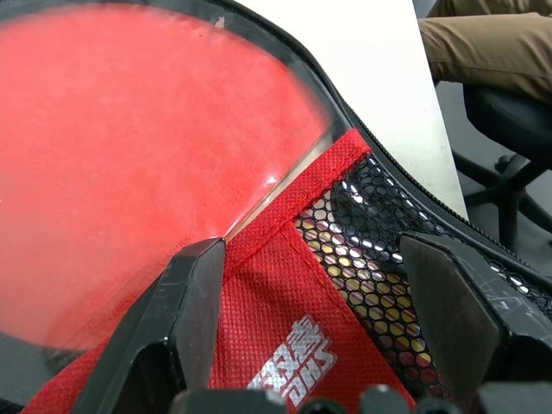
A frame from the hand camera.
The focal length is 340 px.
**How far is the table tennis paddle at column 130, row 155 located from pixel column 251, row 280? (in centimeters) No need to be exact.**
6

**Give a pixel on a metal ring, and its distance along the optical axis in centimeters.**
No metal ring in view.

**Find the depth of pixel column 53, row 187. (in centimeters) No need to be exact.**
11

